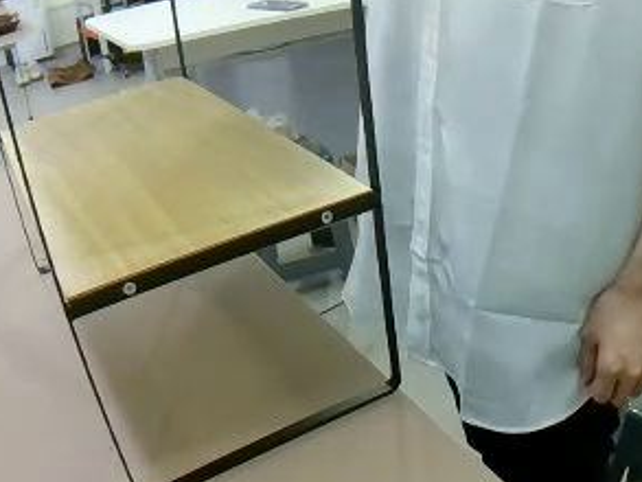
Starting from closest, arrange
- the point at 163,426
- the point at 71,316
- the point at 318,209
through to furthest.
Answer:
the point at 71,316
the point at 318,209
the point at 163,426

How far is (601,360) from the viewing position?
604 mm

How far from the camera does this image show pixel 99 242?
495mm

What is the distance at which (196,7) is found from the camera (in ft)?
7.14

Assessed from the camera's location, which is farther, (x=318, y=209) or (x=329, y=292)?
(x=329, y=292)

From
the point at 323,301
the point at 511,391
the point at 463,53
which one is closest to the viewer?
the point at 463,53

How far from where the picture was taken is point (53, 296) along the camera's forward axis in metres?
0.78

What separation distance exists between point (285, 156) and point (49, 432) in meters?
0.28

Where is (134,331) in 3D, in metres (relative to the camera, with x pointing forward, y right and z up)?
(0.703, -0.171, -0.079)

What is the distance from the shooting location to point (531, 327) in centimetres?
69.0

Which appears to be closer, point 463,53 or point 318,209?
point 318,209

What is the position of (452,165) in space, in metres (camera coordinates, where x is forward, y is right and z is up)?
(0.696, 0.116, 0.068)

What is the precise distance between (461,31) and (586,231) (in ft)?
0.66

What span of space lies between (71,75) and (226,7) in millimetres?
3741

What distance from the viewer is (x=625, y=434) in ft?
3.78

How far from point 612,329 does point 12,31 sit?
2219mm

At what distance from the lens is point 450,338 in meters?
0.75

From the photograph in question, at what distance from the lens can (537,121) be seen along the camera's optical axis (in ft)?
2.03

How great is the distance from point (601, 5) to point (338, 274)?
1943 millimetres

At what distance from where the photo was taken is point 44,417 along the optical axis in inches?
23.94

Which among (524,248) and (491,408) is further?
(491,408)

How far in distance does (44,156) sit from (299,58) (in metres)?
4.51

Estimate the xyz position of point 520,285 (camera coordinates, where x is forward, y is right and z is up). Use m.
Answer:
(0.677, 0.174, -0.039)
